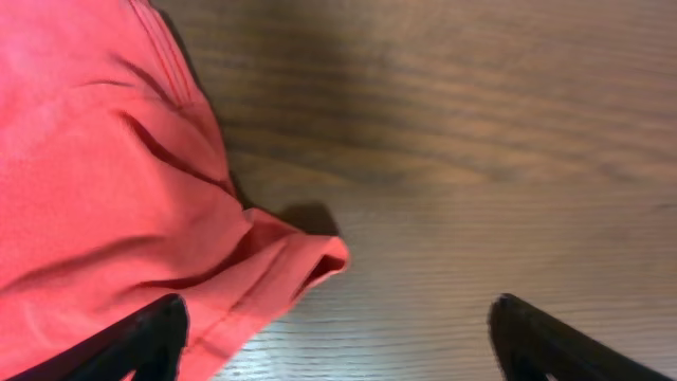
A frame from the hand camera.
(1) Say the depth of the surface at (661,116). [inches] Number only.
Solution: 9.5
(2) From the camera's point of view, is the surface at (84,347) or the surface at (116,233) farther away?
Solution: surface at (116,233)
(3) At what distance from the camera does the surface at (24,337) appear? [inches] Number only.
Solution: 6.3
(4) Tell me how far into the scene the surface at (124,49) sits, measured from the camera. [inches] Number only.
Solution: 6.9
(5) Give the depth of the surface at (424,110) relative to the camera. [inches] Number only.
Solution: 8.2
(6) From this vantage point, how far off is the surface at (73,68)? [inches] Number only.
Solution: 6.7
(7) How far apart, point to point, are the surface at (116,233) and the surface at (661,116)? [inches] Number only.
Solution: 13.9
